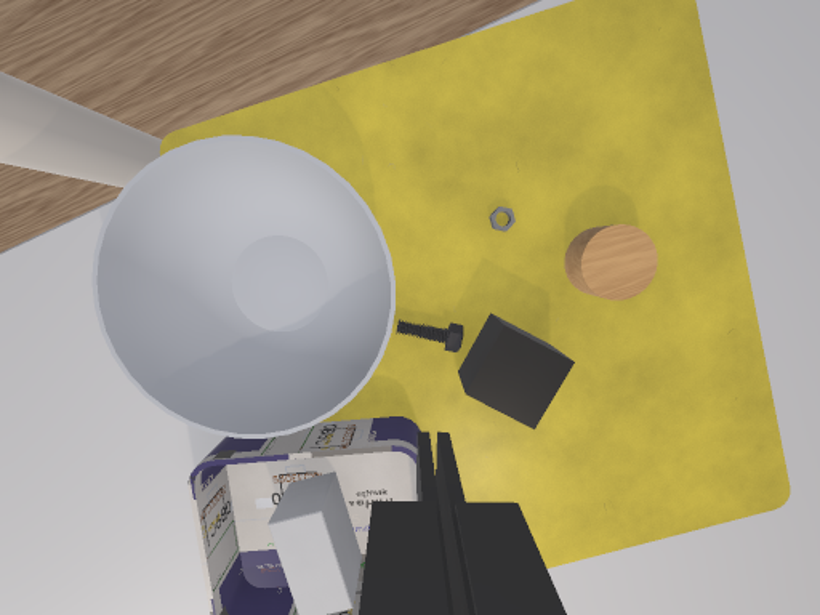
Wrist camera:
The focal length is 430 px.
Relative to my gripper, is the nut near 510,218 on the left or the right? That's right.
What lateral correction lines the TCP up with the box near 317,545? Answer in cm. 7 cm to the left.
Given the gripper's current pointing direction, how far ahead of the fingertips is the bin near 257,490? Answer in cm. 20 cm in the pointing direction.
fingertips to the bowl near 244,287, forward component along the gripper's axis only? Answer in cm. About 20 cm.
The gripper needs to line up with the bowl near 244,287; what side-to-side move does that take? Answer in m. Close to 0.13 m to the left.
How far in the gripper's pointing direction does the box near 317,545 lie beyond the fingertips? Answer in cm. 14 cm ahead.
